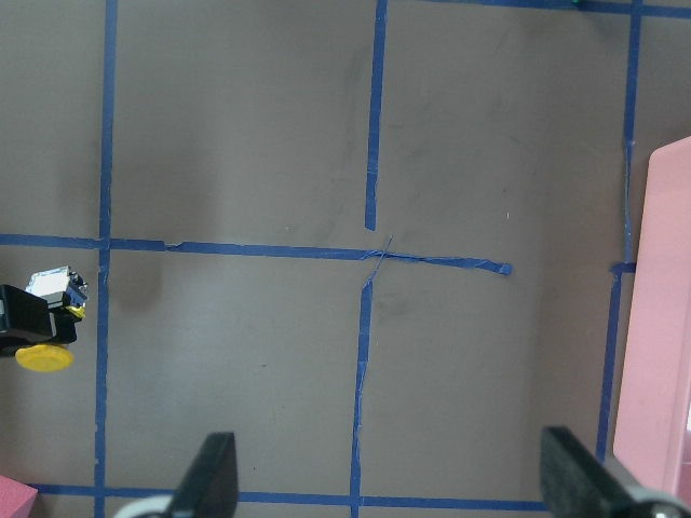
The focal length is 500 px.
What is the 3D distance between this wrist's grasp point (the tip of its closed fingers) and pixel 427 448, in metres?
0.344

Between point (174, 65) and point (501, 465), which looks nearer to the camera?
point (174, 65)

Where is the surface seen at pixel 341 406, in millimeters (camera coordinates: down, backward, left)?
(137, -472, 5)

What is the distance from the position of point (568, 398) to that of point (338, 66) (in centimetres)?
37.8

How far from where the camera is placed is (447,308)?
1.539 ft

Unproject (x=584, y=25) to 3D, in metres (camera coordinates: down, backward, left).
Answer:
(-0.215, -0.455, -0.217)

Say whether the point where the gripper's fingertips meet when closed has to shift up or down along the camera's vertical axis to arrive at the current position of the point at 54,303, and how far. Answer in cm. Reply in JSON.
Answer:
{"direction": "up", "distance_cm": 2.7}

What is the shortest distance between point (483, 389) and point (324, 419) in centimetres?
15.3

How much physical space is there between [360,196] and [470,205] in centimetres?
10.2

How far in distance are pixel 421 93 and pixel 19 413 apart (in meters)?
0.477

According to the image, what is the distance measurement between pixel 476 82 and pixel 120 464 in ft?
1.594

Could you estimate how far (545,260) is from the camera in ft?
1.537

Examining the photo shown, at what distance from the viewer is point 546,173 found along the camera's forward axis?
0.463 m

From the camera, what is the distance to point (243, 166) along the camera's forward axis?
0.457m

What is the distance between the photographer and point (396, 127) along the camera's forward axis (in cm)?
45.8

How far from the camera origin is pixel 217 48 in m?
0.449

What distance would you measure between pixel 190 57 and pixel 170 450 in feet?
1.190

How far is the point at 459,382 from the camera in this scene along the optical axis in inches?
18.64

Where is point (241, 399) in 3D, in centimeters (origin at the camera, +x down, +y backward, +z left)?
(13.0, -47.0, 9.9)

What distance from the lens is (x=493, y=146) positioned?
0.461 metres

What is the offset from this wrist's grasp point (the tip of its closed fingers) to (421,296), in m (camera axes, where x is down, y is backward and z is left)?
(-0.025, -0.307, -0.058)

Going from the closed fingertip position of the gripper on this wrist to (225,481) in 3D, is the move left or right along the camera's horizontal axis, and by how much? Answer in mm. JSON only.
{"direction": "left", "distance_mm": 44}

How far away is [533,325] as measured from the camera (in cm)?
47.2
